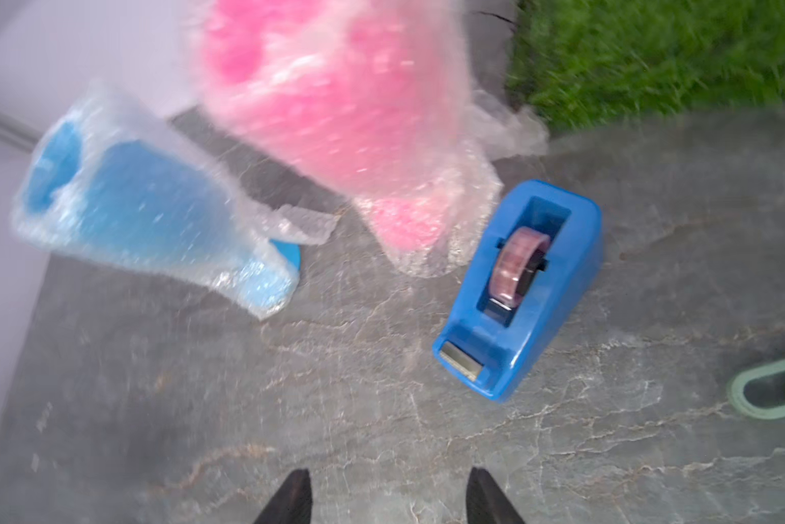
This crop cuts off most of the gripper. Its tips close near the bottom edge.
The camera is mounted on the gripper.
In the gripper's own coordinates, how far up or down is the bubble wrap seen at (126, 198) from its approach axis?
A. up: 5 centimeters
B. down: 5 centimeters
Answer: A. up: 5 centimeters
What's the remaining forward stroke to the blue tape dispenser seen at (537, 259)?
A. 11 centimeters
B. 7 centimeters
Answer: A. 11 centimeters
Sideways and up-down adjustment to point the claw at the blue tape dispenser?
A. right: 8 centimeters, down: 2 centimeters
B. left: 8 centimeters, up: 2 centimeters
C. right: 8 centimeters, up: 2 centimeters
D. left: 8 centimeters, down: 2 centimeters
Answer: C. right: 8 centimeters, up: 2 centimeters
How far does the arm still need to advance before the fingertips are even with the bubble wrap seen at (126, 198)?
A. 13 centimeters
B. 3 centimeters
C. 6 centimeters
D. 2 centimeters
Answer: A. 13 centimeters
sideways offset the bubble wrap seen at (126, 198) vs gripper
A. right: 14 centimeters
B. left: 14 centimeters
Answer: B. left: 14 centimeters
